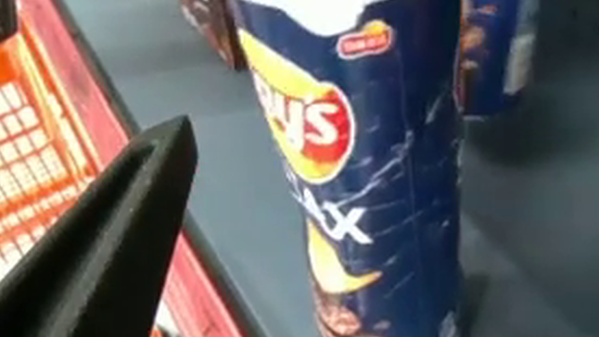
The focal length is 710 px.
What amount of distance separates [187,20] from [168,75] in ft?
0.234

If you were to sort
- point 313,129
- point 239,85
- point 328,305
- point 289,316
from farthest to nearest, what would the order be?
point 239,85 > point 289,316 > point 328,305 > point 313,129

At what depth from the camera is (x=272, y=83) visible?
202 millimetres

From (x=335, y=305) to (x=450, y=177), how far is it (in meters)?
0.075

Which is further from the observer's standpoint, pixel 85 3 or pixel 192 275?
pixel 85 3

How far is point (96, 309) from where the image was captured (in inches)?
3.59

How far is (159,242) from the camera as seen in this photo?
11.2 centimetres

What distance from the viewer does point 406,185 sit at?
8.52 inches

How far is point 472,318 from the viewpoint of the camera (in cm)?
33.9

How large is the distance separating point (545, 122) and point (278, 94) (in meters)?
0.277

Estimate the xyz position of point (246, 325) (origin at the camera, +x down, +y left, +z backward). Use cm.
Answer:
(7.8, 2.6, -37.1)

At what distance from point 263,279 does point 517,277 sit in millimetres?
130

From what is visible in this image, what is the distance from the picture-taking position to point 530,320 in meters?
0.332

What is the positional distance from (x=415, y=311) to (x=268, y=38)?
12.8 centimetres

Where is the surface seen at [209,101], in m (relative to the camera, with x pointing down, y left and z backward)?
(-0.046, 0.059, -0.500)

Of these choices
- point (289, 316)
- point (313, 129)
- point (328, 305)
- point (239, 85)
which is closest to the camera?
point (313, 129)

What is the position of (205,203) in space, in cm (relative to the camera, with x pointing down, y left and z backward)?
(1.9, 5.2, -42.7)

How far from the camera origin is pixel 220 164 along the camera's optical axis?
0.450m

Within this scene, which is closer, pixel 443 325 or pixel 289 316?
pixel 443 325

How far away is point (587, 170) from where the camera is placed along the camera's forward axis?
1.298ft

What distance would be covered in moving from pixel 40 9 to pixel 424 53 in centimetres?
52.4

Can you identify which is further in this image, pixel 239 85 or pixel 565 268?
pixel 239 85

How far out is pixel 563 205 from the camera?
38.0 centimetres
